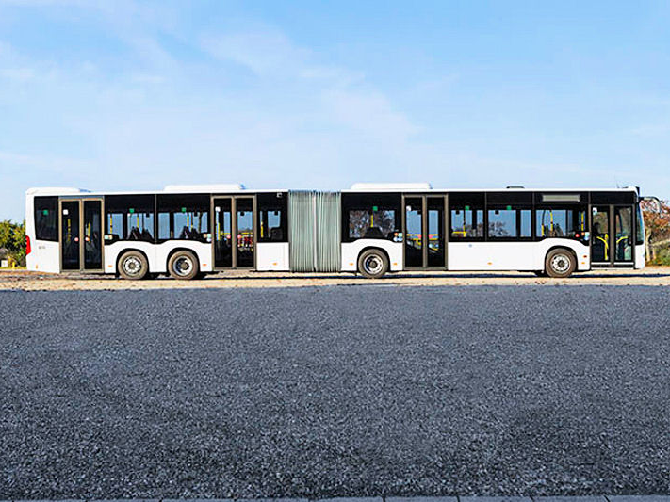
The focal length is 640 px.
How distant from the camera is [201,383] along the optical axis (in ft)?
19.6

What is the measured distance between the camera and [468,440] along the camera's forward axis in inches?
180

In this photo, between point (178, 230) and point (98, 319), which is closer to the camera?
point (98, 319)

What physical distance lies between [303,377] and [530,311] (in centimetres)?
449

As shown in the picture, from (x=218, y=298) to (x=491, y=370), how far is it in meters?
5.70

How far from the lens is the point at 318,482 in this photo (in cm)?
391

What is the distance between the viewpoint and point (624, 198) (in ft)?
62.4

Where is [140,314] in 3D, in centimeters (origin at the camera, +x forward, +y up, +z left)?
(924, -91, 279)

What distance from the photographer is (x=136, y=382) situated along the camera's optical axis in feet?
19.7

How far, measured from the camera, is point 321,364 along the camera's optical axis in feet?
21.6

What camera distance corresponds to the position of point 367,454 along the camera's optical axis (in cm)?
433

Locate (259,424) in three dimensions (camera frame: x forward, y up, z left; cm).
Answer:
(493, -133, 58)

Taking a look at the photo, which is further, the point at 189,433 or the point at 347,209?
the point at 347,209

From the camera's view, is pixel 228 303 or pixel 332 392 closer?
pixel 332 392

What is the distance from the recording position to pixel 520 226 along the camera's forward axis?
1893 centimetres

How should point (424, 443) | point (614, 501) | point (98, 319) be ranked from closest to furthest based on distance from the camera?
point (614, 501) → point (424, 443) → point (98, 319)

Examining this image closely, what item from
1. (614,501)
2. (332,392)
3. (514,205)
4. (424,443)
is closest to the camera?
(614,501)

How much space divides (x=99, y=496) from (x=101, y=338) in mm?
4279

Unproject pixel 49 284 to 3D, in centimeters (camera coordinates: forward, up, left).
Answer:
(1756, -93, 779)

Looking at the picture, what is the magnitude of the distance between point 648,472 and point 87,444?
3.74 metres

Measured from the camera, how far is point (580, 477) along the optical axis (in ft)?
12.9

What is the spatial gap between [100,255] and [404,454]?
55.3 ft

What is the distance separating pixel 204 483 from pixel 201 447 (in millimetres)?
596
